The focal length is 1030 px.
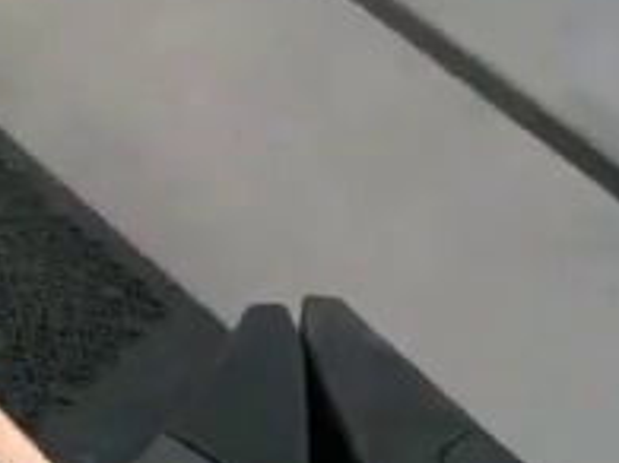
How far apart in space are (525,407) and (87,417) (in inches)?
38.10

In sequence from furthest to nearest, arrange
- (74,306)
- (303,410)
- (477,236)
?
(477,236), (74,306), (303,410)

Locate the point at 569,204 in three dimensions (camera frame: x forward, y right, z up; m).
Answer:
(1.924, 0.461, 0.052)

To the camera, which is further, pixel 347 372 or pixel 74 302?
pixel 74 302

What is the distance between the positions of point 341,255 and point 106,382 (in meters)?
0.881

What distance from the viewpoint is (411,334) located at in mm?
1683

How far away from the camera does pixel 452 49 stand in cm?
206.3

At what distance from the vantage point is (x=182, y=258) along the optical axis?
164.1 cm

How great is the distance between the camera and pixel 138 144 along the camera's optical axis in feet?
5.704

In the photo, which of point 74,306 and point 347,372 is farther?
point 74,306

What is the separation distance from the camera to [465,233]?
182.4 centimetres

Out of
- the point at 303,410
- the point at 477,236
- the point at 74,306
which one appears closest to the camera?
the point at 303,410

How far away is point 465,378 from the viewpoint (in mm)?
1667

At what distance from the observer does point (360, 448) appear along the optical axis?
0.074 m

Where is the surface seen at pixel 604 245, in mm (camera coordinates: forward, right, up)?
(1890, 511, -22)

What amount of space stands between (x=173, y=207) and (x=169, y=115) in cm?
19.4

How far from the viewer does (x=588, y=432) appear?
1.675 meters

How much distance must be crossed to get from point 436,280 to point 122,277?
89.6 cm

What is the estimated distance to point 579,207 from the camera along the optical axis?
1924 millimetres

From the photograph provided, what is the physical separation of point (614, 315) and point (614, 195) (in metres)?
0.261

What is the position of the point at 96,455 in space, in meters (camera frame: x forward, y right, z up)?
(0.845, -0.178, -0.185)

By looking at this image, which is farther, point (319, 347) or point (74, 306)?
point (74, 306)

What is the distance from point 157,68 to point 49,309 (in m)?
1.010
